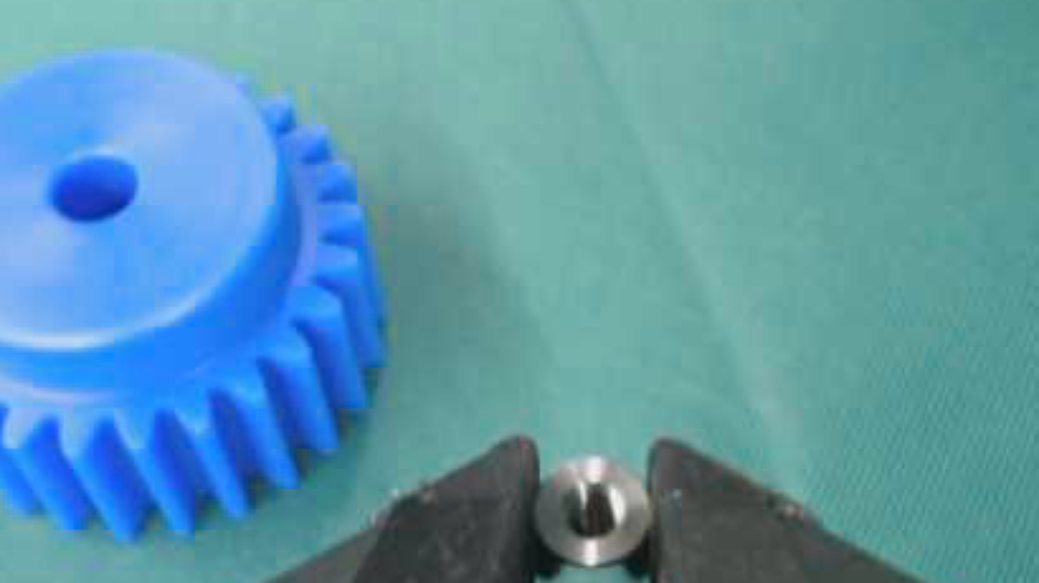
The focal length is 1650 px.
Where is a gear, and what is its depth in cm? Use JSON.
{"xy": [130, 307], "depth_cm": 24.6}
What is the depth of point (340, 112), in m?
0.321
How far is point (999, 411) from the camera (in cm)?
28.2
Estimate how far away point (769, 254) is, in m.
0.301
